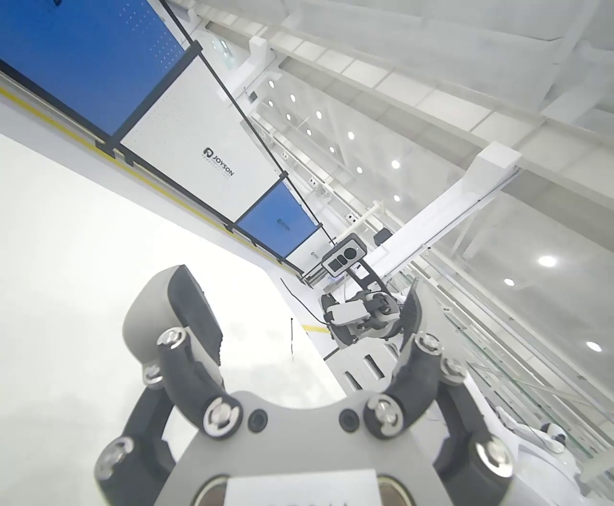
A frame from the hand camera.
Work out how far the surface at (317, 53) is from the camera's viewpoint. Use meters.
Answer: Roughly 3.858 m from the viewpoint.
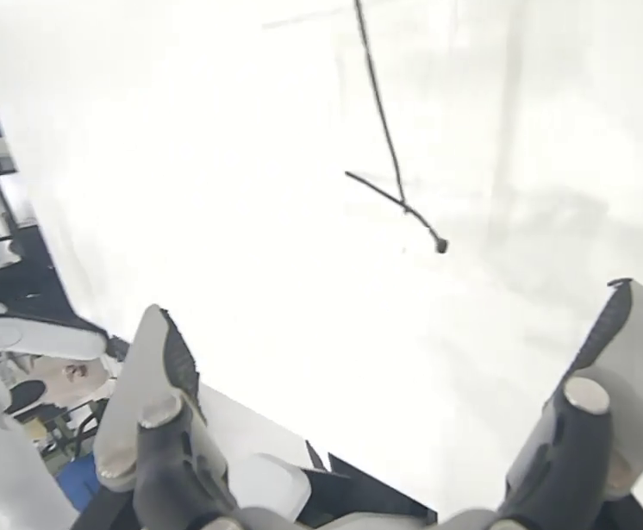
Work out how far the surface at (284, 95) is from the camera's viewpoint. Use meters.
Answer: Roughly 0.243 m from the viewpoint.
